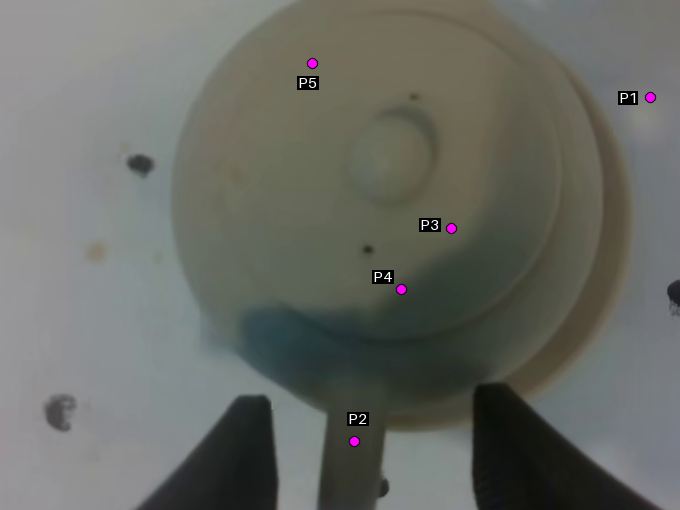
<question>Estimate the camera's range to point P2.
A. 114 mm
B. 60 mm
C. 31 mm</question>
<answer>A. 114 mm</answer>
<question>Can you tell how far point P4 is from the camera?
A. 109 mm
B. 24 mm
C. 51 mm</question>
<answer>A. 109 mm</answer>
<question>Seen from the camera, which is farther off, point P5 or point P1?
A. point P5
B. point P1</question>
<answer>B. point P1</answer>
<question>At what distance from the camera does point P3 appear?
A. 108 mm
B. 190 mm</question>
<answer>A. 108 mm</answer>
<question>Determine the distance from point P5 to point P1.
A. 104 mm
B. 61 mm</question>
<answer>A. 104 mm</answer>
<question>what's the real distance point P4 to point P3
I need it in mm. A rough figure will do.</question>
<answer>13 mm</answer>
